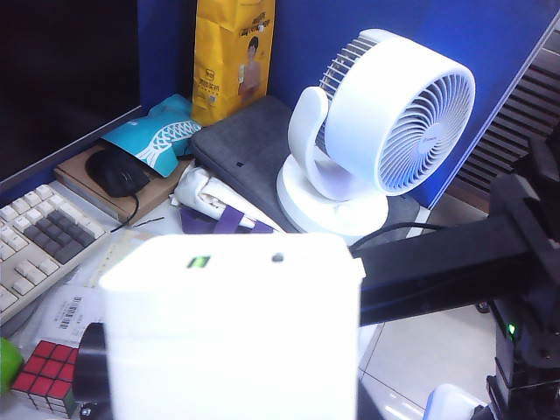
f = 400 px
how big is the fan at (386, 114) lengthwise
a) 7.2 centimetres b) 19.5 centimetres c) 11.9 centimetres d) 32.2 centimetres
d
Straight-line distance, the keyboard at (47, 236) to the fan at (386, 114)?
a) 49.8 centimetres b) 74.6 centimetres
a
